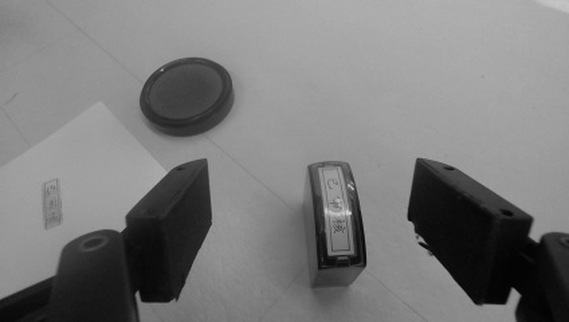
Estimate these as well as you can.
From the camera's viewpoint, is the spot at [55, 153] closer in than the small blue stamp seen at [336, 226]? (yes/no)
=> no
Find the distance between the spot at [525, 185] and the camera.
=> 17.9 cm
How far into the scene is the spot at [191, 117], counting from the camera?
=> 20.3 cm
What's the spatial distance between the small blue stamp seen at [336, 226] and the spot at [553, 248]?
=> 6.6 cm
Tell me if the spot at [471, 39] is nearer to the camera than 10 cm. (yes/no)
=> no
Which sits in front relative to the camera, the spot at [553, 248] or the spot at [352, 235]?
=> the spot at [553, 248]
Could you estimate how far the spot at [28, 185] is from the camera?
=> 19.7 cm
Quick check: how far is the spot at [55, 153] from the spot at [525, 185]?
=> 31.6 cm
